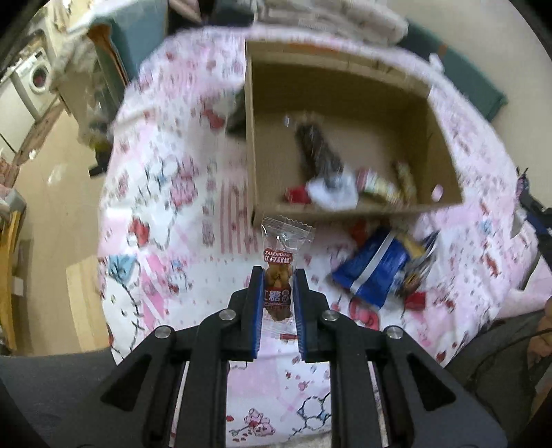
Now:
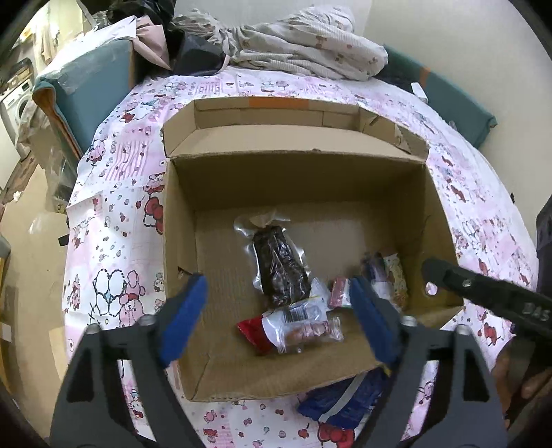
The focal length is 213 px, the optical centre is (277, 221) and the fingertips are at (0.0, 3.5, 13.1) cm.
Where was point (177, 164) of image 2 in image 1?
[255, 62]
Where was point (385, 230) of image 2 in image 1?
[398, 146]
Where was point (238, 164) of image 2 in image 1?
[290, 74]
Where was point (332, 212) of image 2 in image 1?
[356, 125]
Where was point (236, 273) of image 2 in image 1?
[283, 155]
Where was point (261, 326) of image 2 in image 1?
[303, 191]
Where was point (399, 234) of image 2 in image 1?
[409, 150]
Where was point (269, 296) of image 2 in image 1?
[311, 168]
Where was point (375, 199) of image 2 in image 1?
[389, 122]
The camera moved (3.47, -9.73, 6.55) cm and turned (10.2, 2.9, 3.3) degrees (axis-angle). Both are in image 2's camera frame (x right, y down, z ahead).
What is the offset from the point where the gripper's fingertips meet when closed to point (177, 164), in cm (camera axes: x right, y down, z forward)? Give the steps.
Match in image 1: (255, 62)
Lens distortion: large, but it mostly cancels out here
With the camera's turn undone = (255, 62) rotated by (-10.2, -2.9, -3.3) degrees = (240, 115)
Shift in x = 240 - 177 = 63 px
Pixels from centre = 240 - 277 = -37 px
Depth = (focal length × move right - pixels from centre × move ahead) / shift = (213 × 3.47 - (-37) × 6.55) / 63 = (739.11 - (-242.35)) / 63 = 981.46 / 63 = 15.6 cm
Right of the camera ≈ -8.2 cm
Down from the camera ≈ -4.6 cm
Offset = (right, down, depth) - fingertips = (-8.2, -4.6, 15.6) - (0.0, 3.5, 13.1) = (-8.2, -8.1, 2.5) cm
Between the fingers? no
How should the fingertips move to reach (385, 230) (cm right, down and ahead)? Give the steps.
Match in image 1: (398, 146)
Lens distortion: too large to triangulate
Estimated depth ≈ 28.0 cm
Right of the camera ≈ 15.7 cm
Down from the camera ≈ 1.3 cm
Offset = (right, down, depth) - fingertips = (15.7, 1.3, 28.0) - (0.0, 3.5, 13.1) = (15.7, -2.2, 14.9) cm
Between the fingers? no
